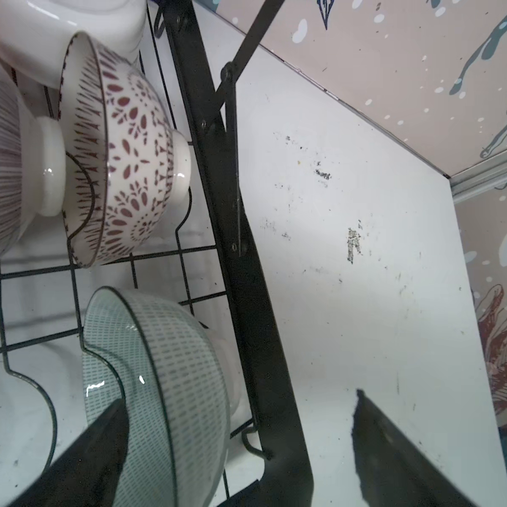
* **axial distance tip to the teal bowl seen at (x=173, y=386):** 1 centimeter
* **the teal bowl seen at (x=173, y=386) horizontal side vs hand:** Left
